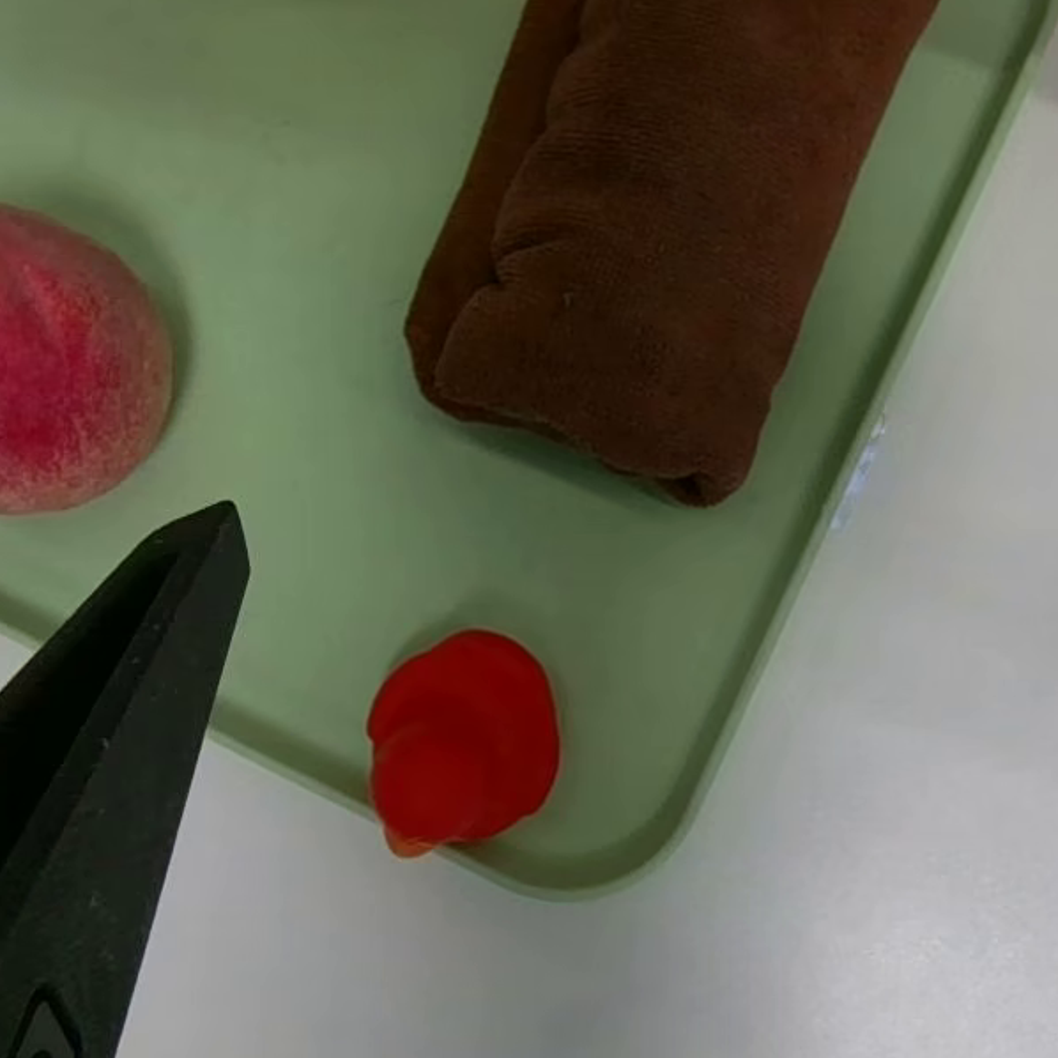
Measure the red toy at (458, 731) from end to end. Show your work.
Physical size ≈ 4.6 cm
Endpoints: (438, 646), (484, 839)
Apparent size = sqrt((484 - 438)^2 + (839 - 646)^2) = 198 px
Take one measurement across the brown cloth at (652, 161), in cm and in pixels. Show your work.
Physical size ≈ 8.4 cm
Endpoints: (492, 101), (836, 232)
Apparent size = sqrt((836 - 492)^2 + (232 - 101)^2) = 368 px
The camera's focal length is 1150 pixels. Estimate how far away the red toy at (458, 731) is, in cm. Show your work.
Distance from the camera = focal length * physical size / apparent size = 1150 * 4.6 / 198 = 26.7 cm
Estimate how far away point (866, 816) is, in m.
0.277
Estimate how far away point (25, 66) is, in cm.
31.0
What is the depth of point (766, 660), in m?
0.275
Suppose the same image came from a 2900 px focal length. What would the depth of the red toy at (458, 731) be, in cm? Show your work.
Distance from the camera = focal length * physical size / apparent size = 2900 * 4.6 / 198 = 67.4 cm
